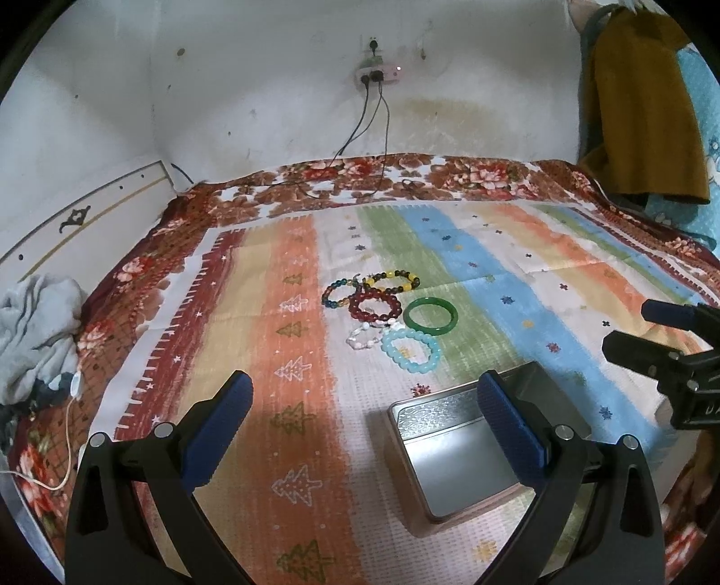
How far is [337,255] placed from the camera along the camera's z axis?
53.1cm

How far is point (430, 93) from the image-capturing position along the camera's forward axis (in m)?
0.922

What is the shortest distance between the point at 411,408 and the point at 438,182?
942 mm

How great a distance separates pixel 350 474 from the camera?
0.650 ft

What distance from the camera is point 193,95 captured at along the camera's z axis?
2.542ft

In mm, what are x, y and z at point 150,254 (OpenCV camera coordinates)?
(-575, -115, 573)

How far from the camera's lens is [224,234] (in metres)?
0.661

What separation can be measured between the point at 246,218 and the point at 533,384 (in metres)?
0.804

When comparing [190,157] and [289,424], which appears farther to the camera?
[190,157]

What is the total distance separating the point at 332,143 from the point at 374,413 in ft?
3.572

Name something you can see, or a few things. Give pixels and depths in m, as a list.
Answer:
- open tin [468,445]: 0.212 m

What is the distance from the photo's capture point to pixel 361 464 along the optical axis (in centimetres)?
20.6

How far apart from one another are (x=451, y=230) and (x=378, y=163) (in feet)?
1.888

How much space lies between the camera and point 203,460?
6.2cm

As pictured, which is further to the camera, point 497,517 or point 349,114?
point 349,114

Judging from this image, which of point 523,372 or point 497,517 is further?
point 523,372

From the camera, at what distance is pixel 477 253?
52.0cm

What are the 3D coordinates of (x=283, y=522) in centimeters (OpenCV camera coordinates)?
(-6.4, 17.7, 15.8)
